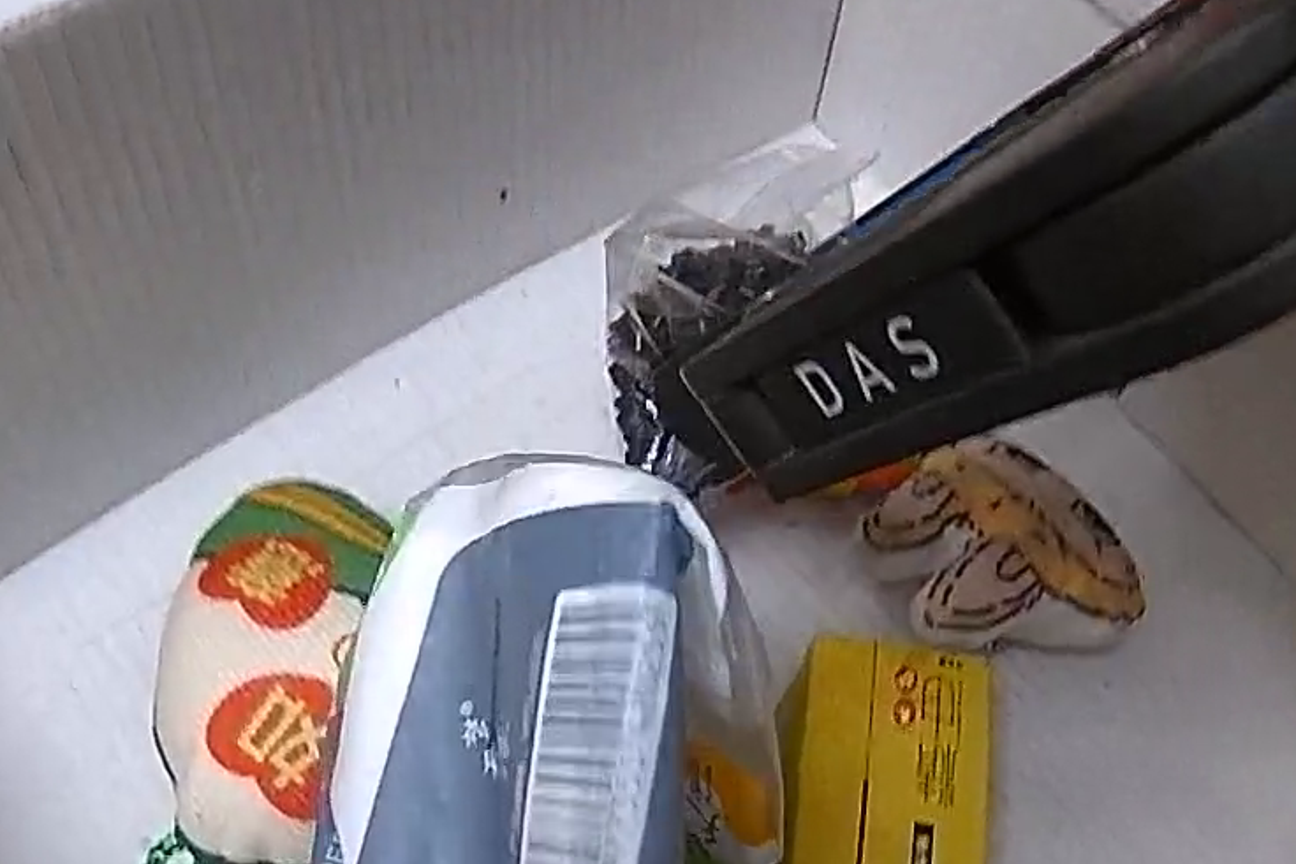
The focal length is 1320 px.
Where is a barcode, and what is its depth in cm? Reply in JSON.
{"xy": [615, 639], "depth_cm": 13.2}
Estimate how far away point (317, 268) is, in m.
0.24
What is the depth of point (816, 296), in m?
0.11
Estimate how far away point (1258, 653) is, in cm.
23.9
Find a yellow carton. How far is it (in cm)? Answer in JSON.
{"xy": [879, 727], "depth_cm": 19.8}
